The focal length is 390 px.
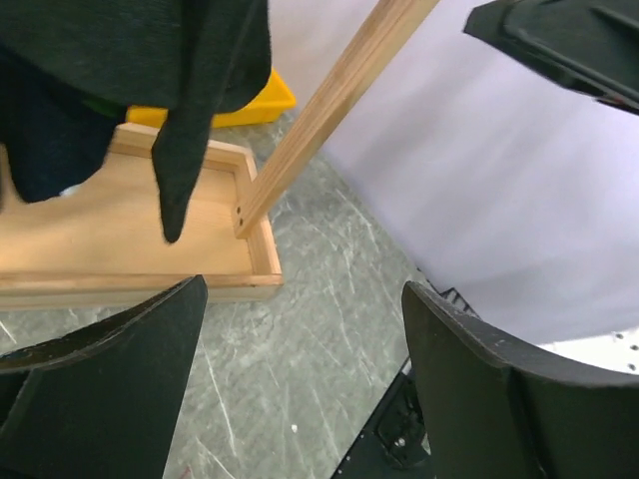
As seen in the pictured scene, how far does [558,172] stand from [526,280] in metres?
0.212

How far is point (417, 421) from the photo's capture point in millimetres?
569

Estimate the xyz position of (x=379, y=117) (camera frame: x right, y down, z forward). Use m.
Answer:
(0.121, -0.244, 0.763)

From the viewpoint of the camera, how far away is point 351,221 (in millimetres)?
756

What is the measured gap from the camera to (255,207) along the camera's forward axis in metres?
0.534

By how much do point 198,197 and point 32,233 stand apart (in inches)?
8.25

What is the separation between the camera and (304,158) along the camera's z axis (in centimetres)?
45.3

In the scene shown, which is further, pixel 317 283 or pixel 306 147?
pixel 317 283

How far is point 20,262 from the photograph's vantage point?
0.399m

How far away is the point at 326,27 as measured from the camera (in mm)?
751

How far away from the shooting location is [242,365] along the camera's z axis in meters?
0.483

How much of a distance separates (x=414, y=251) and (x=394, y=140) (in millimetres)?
236

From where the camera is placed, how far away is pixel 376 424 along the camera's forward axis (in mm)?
544

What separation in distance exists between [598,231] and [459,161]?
250 mm

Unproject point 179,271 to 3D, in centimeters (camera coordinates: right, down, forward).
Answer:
(-17.6, 3.8, 49.4)

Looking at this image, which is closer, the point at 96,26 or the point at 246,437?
the point at 96,26

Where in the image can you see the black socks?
(200, 100)

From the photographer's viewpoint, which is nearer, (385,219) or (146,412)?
(146,412)
